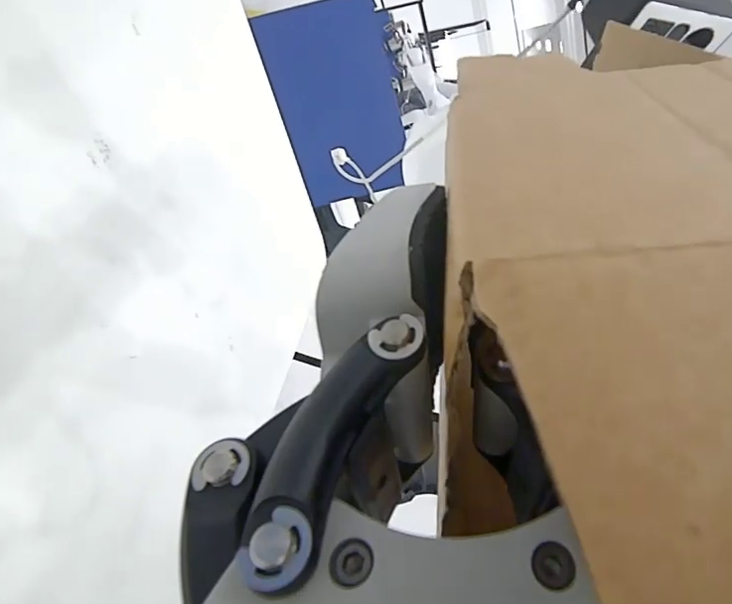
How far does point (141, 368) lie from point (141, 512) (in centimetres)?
8.6

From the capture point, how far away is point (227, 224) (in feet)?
1.629

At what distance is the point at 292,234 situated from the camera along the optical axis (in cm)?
66.5

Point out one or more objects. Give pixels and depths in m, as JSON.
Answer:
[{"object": "blue partition", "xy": [328, 86], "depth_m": 1.462}, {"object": "white table", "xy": [13, 144], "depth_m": 0.269}]

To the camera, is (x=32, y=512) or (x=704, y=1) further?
(x=32, y=512)

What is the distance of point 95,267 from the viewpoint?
31.6 centimetres

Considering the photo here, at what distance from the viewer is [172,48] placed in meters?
0.442

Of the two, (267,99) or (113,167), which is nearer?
(113,167)

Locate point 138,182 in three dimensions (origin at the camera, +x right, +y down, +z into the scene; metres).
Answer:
(-0.166, -0.088, 0.369)

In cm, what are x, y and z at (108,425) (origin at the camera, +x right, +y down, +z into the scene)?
(-14.7, 7.0, 30.9)

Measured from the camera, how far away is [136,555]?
1.021 ft

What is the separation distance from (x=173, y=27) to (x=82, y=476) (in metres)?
0.387

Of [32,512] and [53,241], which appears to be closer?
[32,512]

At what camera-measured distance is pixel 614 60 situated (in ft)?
0.613

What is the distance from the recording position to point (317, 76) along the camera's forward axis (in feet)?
4.766

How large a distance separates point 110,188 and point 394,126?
1.285 meters

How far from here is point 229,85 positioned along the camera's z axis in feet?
1.800

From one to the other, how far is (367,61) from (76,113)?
1.277 meters
